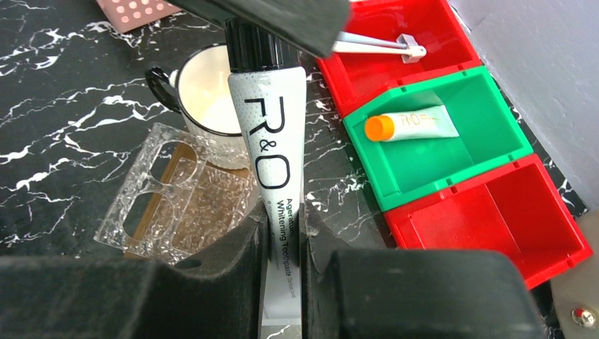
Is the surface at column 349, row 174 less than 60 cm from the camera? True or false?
True.
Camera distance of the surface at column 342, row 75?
Roughly 37.0 cm.
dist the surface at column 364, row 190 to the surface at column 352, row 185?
Roughly 1.7 cm.
